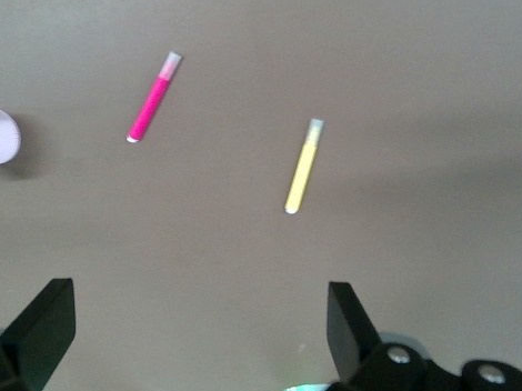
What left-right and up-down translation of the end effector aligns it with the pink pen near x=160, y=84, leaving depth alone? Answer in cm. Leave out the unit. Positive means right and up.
-8.2, +7.7
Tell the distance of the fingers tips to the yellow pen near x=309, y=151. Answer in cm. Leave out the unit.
42.7
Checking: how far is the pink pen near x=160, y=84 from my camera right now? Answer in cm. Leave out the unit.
56.6
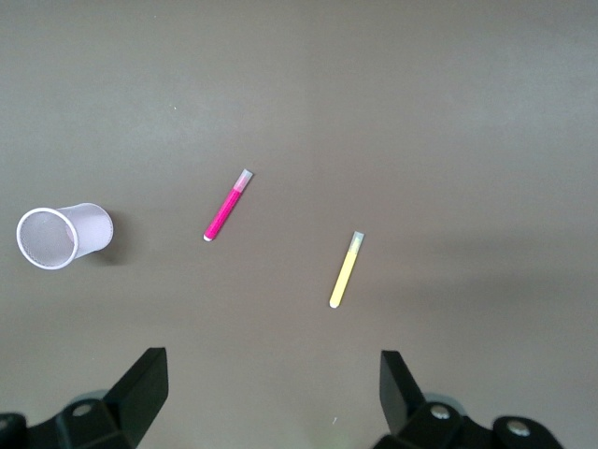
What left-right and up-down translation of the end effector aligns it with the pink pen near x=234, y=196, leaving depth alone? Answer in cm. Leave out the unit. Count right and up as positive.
-9.3, +5.7
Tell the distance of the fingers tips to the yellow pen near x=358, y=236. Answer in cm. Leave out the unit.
43.7
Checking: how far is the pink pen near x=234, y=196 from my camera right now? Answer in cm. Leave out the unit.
58.2
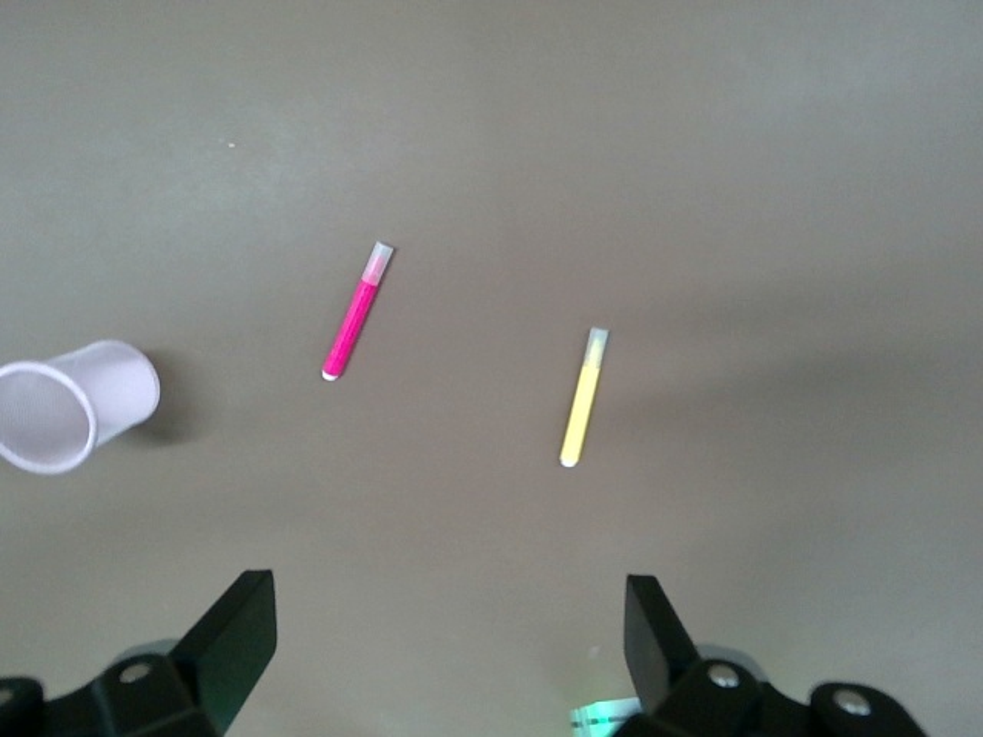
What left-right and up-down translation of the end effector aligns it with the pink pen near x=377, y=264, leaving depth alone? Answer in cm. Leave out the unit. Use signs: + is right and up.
-8.9, +11.0
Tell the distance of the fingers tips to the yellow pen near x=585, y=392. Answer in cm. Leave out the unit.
39.6
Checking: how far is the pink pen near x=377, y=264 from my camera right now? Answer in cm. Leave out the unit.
51.9
